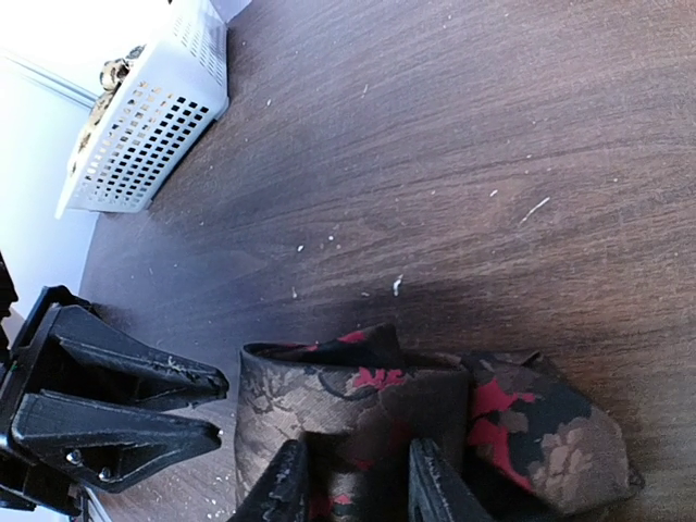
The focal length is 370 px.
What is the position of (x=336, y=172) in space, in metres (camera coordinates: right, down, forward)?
(-0.009, -0.047, 0.198)

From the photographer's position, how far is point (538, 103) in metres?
0.134

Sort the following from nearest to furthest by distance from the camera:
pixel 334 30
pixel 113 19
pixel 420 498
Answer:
pixel 420 498, pixel 334 30, pixel 113 19

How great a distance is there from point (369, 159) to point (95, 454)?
191 millimetres

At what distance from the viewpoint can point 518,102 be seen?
14.0cm

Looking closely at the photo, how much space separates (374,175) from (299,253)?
0.058 meters

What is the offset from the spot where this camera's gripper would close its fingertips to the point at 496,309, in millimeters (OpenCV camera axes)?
(49, -37, 32)

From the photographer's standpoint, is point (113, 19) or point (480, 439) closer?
point (480, 439)

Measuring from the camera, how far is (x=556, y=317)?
109 millimetres

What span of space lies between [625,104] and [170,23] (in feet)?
1.107

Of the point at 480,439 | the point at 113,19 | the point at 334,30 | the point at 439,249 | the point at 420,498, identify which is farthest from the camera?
the point at 113,19

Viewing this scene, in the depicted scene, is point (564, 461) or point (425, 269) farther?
point (425, 269)

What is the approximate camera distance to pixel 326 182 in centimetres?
20.1

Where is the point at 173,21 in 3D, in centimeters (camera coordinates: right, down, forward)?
(-16.3, -21.6, 26.0)

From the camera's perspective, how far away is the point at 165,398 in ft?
0.473

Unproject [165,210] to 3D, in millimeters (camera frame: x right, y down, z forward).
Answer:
(-198, -51, 355)

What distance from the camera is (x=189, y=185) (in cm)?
32.9

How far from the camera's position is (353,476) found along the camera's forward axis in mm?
80

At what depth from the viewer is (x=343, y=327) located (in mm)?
164

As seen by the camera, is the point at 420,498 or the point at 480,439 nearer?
the point at 420,498

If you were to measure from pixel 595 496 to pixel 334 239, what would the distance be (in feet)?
0.507

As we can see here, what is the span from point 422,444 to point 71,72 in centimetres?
93.5

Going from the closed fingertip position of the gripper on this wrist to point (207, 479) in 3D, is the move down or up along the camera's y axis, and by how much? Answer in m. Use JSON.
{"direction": "down", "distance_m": 0.085}

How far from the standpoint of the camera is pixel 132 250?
0.399 meters

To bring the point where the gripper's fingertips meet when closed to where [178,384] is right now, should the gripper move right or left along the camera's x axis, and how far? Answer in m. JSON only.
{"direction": "left", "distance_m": 0.073}

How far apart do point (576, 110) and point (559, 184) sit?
3.5 cm

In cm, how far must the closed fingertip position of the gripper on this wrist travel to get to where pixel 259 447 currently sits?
2.9
